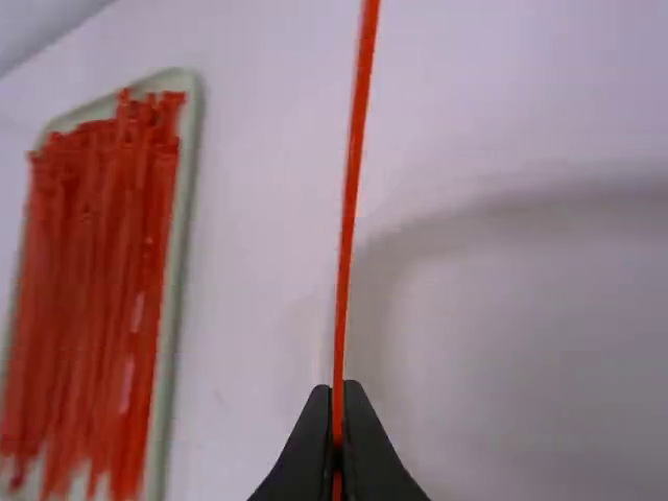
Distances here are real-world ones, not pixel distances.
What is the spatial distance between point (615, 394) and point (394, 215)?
4.87 inches

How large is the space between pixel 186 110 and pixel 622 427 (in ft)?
1.089

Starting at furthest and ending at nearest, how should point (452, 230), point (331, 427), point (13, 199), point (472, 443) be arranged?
point (13, 199), point (452, 230), point (472, 443), point (331, 427)

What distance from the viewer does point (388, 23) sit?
24.0 centimetres

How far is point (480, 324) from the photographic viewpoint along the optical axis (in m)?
0.185

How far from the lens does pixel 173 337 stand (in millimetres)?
291

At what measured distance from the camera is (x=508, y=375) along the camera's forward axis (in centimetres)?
17.6

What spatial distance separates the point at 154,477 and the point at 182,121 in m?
0.262

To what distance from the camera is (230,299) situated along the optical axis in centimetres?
27.2

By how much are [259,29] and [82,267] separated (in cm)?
25.1

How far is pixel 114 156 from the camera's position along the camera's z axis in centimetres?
35.6

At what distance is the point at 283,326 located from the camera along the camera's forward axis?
246 mm

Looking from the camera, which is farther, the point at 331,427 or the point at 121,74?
the point at 121,74

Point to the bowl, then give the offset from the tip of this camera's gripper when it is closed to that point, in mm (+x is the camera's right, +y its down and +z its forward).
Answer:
[522, 346], offset (80, 4, 80)

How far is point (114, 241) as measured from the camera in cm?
34.0

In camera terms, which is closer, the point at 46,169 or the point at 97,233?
the point at 97,233

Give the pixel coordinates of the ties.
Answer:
[95,283]

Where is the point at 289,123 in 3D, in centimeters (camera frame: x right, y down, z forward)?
(-3.0, -8.7, 26.9)

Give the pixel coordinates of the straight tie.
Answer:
[354, 188]

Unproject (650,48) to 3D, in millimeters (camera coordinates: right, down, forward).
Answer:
(131, -86, 169)
